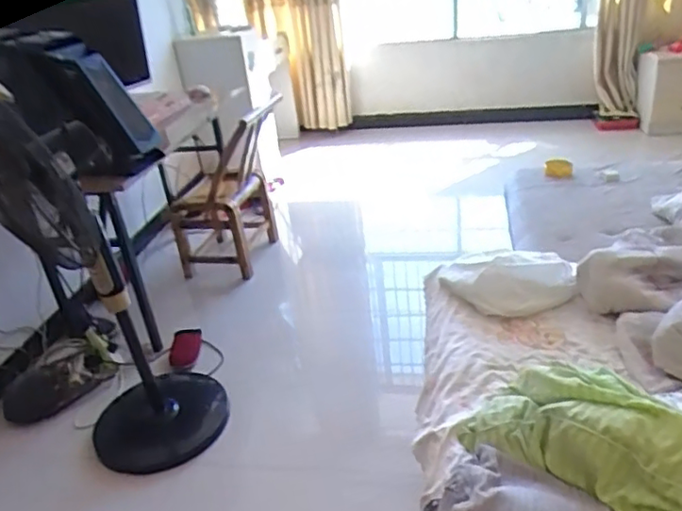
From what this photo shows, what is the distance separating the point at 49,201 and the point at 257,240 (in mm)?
1399

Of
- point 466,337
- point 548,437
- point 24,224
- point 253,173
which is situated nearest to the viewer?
point 548,437

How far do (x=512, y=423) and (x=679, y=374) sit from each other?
1.195 ft

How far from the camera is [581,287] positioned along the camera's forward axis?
1373 mm

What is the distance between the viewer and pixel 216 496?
1.836 meters

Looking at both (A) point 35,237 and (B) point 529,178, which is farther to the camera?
(B) point 529,178

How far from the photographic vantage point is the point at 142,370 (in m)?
2.059

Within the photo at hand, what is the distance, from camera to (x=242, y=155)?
2485mm

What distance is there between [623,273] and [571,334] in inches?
7.90

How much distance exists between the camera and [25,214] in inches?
56.26

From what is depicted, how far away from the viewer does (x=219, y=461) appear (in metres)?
1.830

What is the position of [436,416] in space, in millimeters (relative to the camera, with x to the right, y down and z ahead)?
(177, 298, 1129)

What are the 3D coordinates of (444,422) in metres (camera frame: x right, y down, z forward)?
(0.189, 0.304, 1.107)

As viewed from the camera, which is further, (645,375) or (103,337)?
(103,337)

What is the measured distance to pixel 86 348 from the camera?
212.6 centimetres

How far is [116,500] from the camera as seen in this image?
1.826 meters

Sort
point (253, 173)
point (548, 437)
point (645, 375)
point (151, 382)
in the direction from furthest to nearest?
point (253, 173)
point (151, 382)
point (645, 375)
point (548, 437)

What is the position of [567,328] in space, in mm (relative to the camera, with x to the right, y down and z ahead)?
(487, 157, 1301)

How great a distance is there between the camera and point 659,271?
4.348 ft

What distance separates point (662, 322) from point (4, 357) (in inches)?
78.09

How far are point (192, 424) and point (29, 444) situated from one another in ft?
1.601

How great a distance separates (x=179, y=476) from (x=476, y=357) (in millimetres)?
1055

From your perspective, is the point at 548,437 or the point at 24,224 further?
the point at 24,224
